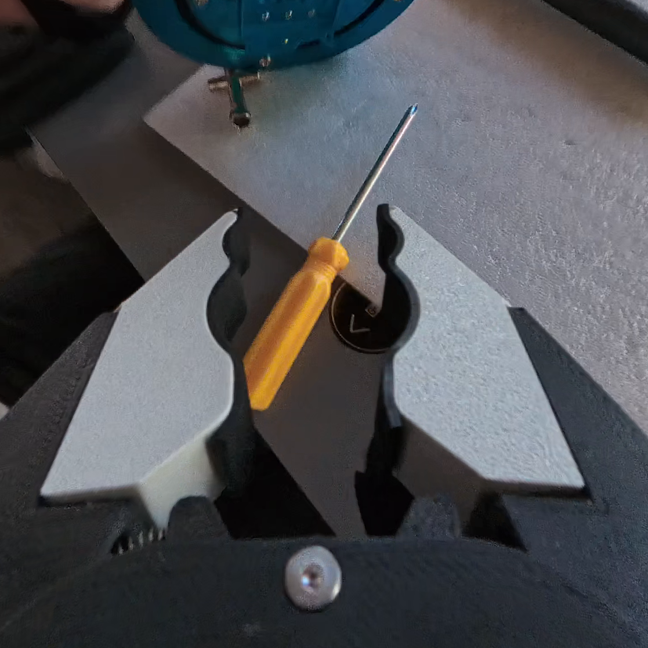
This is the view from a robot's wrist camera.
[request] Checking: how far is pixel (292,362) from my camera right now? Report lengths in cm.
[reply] 17.6 centimetres from the camera.
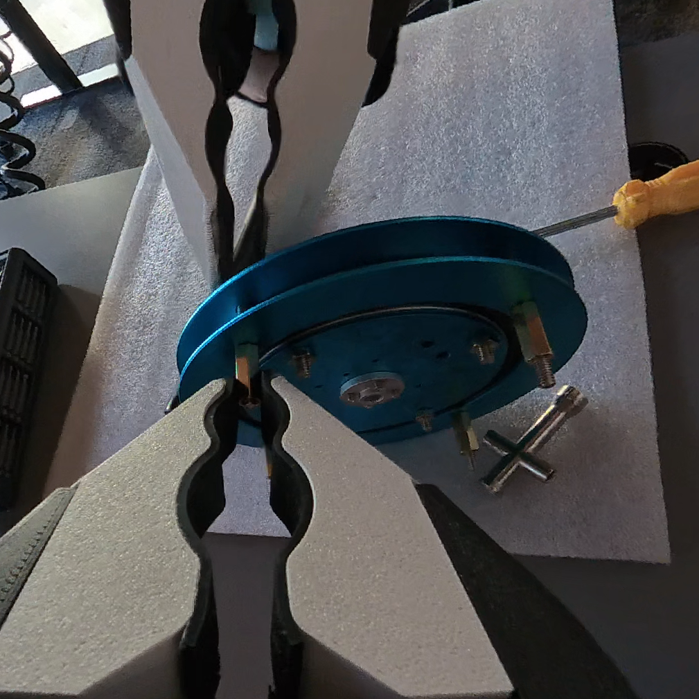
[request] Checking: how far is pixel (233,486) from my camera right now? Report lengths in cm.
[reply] 24.4 centimetres from the camera.
